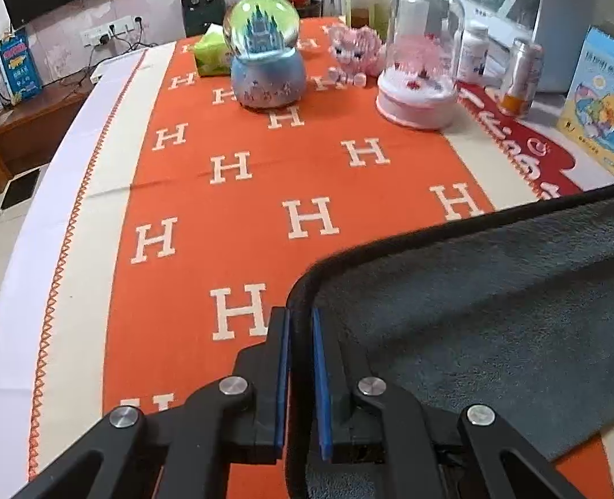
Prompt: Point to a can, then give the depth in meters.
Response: (522, 76), 0.372 m

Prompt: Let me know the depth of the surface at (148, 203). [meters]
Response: 0.346 m

